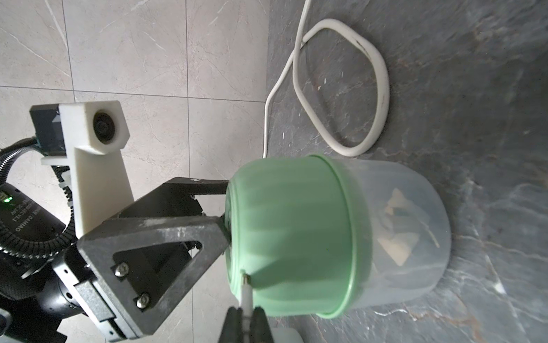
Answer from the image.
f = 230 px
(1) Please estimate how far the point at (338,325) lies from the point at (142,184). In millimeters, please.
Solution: 537 millimeters
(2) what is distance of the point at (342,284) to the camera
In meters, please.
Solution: 0.109 meters
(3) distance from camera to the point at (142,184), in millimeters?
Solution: 569 millimeters
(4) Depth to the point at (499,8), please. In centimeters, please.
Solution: 11.4 centimeters
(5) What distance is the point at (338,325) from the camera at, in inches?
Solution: 9.0 inches
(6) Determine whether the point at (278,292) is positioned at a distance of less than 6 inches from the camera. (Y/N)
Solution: Y
